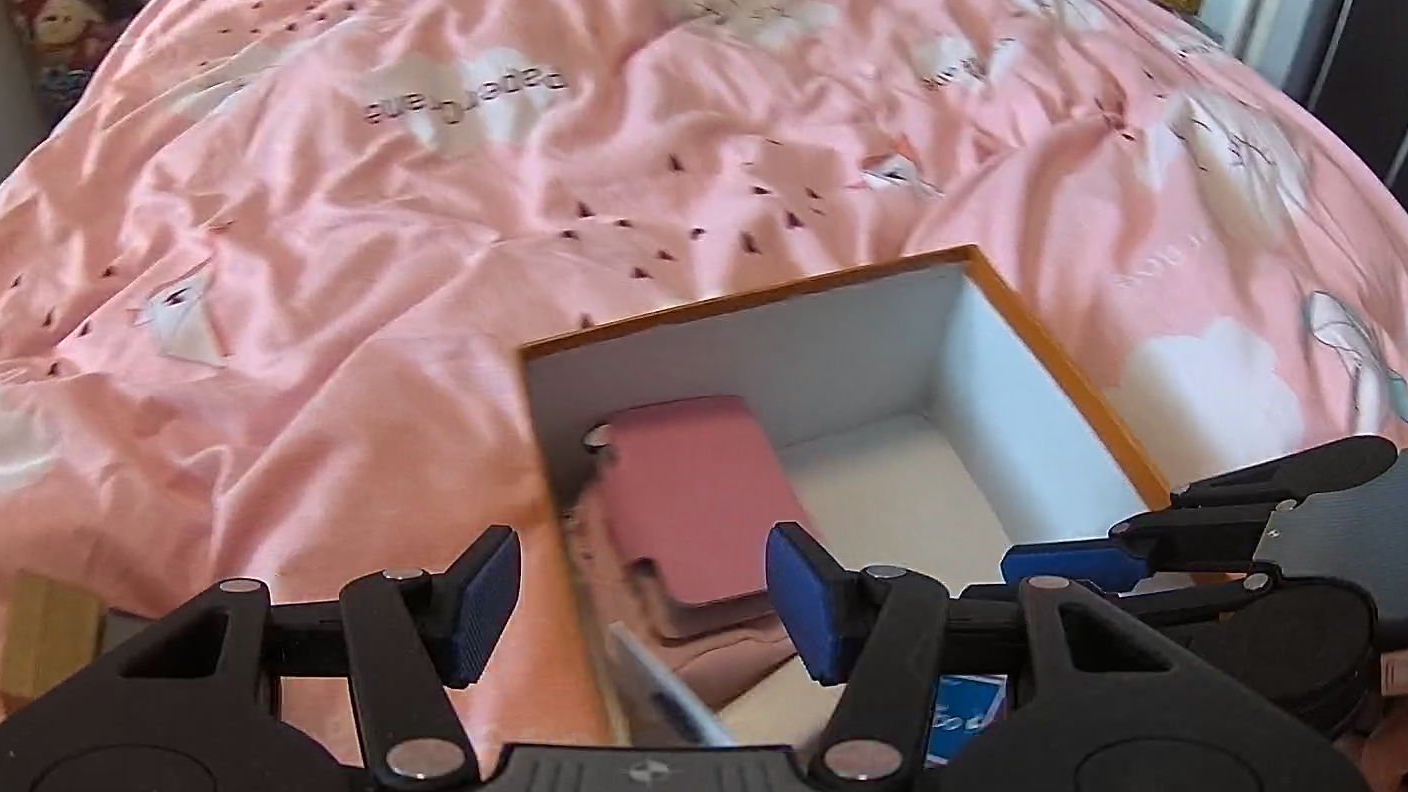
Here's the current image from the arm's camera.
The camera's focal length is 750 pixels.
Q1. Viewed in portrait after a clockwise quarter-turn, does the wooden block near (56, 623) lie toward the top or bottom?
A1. top

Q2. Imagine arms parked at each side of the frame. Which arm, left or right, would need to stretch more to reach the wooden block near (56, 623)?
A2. right

